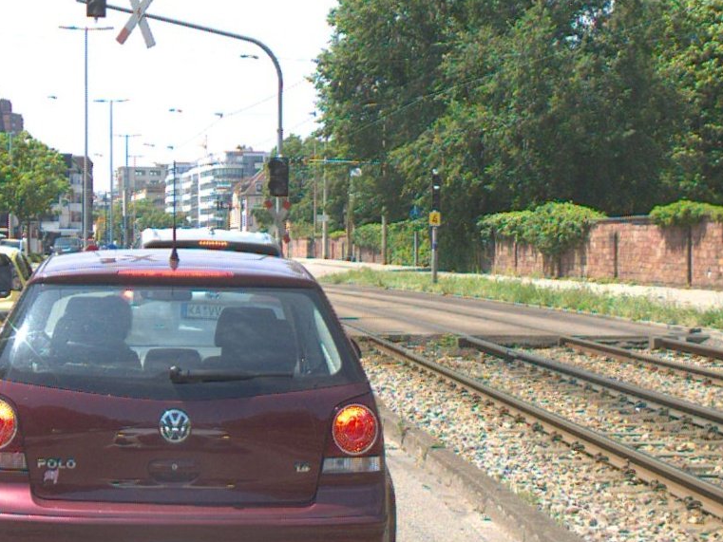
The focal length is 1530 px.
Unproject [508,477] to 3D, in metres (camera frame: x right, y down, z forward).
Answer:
(0.96, 1.29, 10.29)

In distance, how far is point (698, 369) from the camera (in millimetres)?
18949

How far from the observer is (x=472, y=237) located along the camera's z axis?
232 ft

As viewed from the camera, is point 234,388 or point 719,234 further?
point 719,234

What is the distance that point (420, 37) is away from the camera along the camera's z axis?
7351 cm

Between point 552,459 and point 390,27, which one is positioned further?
point 390,27

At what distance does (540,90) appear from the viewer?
226 ft

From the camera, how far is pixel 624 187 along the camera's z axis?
74.2 metres

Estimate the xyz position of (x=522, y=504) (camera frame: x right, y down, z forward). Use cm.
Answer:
(89, 125, 881)

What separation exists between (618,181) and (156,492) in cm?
7450

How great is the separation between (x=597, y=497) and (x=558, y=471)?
3.52 feet

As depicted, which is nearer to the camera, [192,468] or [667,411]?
[192,468]

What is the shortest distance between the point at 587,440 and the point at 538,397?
4103mm

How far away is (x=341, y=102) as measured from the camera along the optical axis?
75.5 m

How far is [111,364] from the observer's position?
218 inches

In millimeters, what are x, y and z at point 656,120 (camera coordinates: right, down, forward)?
(14273, -7077, 77198)

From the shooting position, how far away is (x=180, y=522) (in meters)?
5.08

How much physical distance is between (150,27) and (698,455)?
19468 mm

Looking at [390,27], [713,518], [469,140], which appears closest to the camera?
[713,518]

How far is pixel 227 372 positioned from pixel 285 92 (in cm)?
2417

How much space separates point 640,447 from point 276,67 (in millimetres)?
18687

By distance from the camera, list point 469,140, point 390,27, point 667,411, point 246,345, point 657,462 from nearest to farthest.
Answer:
point 246,345 < point 657,462 < point 667,411 < point 469,140 < point 390,27

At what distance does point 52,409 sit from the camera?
16.8 ft
